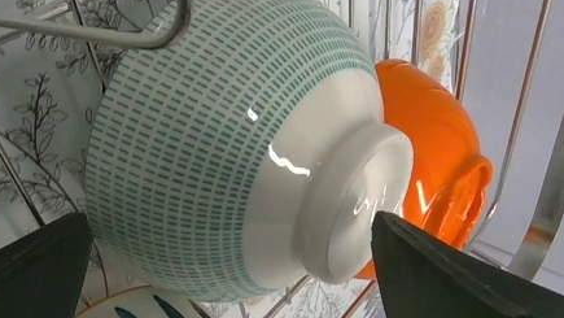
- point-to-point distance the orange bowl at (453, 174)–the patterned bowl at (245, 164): 13.2 centimetres
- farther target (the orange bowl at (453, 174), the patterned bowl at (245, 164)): the orange bowl
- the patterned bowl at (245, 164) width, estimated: 8.2 centimetres
